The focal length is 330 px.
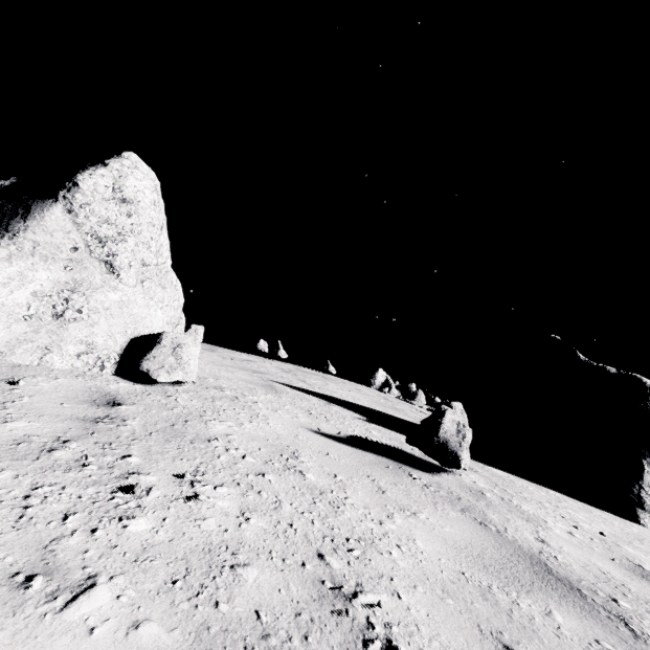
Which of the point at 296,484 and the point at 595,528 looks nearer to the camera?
the point at 296,484

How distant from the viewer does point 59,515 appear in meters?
1.24

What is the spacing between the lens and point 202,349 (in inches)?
354

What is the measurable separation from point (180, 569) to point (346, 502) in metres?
1.19

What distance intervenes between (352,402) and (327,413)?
246cm

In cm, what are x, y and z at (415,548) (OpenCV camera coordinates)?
(48, 120, 180)

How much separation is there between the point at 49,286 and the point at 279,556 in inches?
127

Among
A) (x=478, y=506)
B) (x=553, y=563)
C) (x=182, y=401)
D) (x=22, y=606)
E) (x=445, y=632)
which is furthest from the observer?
(x=182, y=401)

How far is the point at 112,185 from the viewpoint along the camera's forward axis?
3.41 m

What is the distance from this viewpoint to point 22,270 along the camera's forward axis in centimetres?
299

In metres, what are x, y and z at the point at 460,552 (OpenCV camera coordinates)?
(0.77, 1.30, 1.92)

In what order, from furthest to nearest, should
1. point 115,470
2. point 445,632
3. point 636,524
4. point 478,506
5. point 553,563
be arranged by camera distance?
point 636,524 > point 478,506 > point 553,563 > point 115,470 > point 445,632

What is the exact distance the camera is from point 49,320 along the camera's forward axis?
3.10 meters

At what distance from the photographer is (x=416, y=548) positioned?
1.81 metres

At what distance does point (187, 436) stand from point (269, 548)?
1.20m

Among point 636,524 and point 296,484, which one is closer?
point 296,484

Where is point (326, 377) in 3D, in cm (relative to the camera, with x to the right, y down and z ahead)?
(4, 204, 1293)

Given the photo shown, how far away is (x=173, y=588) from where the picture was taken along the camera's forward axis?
1065mm

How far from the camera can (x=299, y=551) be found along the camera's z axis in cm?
147

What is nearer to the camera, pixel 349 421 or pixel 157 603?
pixel 157 603

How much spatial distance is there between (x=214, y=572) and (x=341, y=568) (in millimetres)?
547

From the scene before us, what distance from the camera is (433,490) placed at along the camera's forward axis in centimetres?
292

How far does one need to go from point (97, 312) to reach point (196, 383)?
4.50 ft
